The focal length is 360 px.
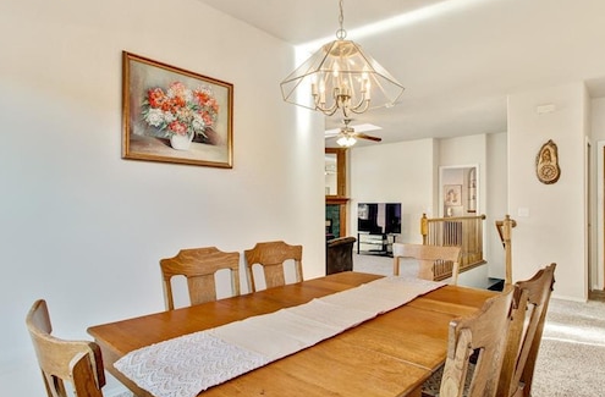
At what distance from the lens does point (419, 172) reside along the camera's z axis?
26.8 feet

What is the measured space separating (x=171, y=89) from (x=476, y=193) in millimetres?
6958

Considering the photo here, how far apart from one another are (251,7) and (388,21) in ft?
3.70

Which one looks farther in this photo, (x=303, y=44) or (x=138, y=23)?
(x=303, y=44)

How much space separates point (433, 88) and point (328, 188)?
6.21 metres

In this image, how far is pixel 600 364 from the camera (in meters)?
2.67

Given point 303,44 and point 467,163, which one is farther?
point 467,163

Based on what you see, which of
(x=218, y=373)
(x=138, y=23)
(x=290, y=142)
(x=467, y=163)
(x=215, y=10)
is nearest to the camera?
(x=218, y=373)

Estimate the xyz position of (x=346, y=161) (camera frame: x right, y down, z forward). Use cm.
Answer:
(114, -95, 929)

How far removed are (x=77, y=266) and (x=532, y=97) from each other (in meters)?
5.31

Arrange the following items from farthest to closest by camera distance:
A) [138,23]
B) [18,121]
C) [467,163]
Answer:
[467,163], [138,23], [18,121]

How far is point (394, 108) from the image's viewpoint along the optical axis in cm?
558

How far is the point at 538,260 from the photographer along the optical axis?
181 inches

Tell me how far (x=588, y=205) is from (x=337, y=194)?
5349 mm

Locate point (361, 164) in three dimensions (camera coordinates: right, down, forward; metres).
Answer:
(1.53, -0.88, 9.31)

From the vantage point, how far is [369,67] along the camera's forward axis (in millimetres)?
1996

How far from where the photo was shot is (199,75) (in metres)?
2.67

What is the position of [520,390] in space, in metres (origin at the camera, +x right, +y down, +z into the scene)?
(0.85, 0.75, 1.38)

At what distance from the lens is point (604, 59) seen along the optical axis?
3673 mm

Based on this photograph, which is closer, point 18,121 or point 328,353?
point 328,353

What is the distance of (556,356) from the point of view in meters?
2.83

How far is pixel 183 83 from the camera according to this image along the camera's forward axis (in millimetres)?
2572

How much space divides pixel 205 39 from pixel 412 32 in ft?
5.80
